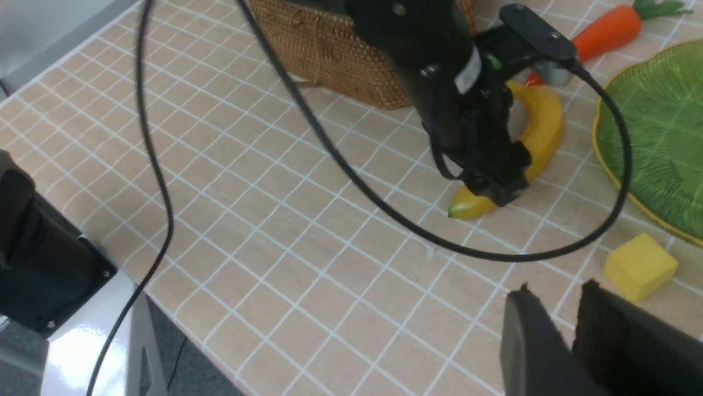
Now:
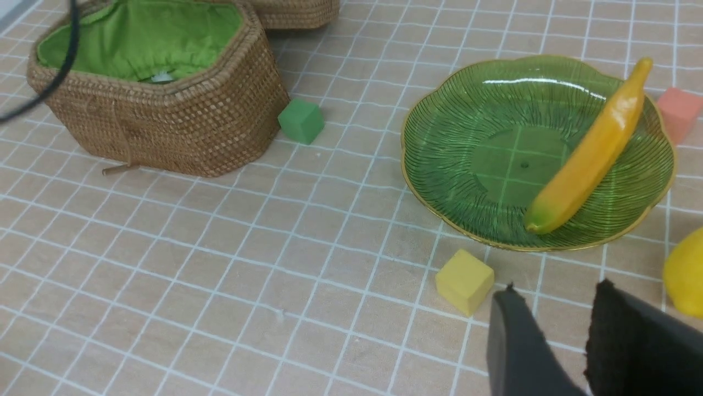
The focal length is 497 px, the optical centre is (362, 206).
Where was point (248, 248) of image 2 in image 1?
[409, 182]
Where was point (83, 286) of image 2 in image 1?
[258, 182]
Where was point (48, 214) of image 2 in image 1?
[235, 113]
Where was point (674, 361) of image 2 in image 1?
on the gripper
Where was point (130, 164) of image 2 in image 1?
[315, 82]
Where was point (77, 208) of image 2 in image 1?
[261, 113]
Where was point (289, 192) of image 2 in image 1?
hidden
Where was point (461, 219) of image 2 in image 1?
[645, 203]
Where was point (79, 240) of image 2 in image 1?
[259, 141]
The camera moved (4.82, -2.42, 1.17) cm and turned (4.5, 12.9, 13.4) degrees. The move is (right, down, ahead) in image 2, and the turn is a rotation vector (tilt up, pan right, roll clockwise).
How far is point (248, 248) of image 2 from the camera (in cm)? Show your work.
In image 1: (409, 182)
Lens distortion: small
With the camera's turn undone = (409, 182) rotated by (-4.5, -12.9, -13.4) degrees = (295, 224)
Parallax in x = 295 − 248 = 47 px
Pixels from centre = 295 − 362 = -67 px
Depth = (focal length × move right − pixels from centre × move ahead) ÷ parallax = (497 × 4.82 − (-67) × 1.17) ÷ 47 = (2395.54 − (-78.39)) ÷ 47 = 2473.93 ÷ 47 = 52.6 cm
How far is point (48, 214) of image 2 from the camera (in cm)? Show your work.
In image 1: (235, 113)
Lens distortion: small
With the camera's turn undone = (235, 113) rotated by (-4.5, -12.9, -13.4) degrees = (93, 194)
Parallax in x = 93 − 48 = 45 px
Pixels from centre = 93 − 362 = -269 px
Depth = (focal length × move right − pixels from centre × move ahead) ÷ parallax = (497 × 4.82 − (-269) × 1.17) ÷ 45 = (2395.54 − (-314.73)) ÷ 45 = 2710.27 ÷ 45 = 60.2 cm
